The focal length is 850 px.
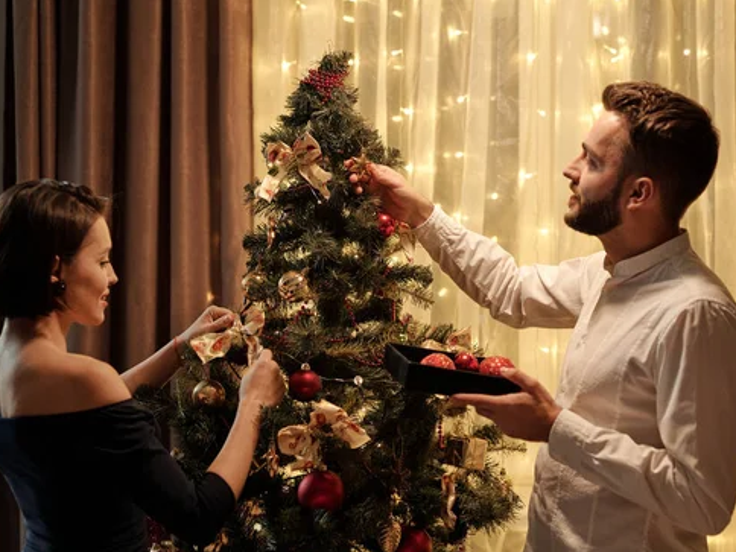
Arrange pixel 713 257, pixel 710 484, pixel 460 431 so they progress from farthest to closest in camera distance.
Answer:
pixel 713 257 → pixel 460 431 → pixel 710 484

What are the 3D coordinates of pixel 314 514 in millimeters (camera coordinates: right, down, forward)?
(-117, 516, 1829)

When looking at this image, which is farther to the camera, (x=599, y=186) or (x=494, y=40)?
(x=494, y=40)

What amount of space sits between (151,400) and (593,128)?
3.93 feet

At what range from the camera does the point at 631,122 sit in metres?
1.74

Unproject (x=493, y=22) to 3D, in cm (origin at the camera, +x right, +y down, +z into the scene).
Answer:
(39, -80, 264)

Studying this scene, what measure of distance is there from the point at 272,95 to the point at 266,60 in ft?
0.37

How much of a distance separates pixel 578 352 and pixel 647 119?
0.52 metres

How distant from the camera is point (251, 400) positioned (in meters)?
1.79

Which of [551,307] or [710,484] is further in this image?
[551,307]

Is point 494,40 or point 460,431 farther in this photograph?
point 494,40

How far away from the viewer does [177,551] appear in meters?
2.02

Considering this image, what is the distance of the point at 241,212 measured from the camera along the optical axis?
2.64 metres

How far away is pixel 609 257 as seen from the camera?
6.19ft

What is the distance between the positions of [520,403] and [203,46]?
64.0 inches

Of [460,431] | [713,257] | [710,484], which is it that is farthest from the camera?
[713,257]

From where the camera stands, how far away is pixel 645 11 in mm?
2557

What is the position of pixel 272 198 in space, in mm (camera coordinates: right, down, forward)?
(-214, -175, 1910)

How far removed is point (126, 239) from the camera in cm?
267

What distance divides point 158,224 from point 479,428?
1270mm

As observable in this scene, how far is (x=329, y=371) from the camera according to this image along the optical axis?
1873mm

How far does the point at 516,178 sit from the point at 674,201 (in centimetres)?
95

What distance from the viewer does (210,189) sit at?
2713mm
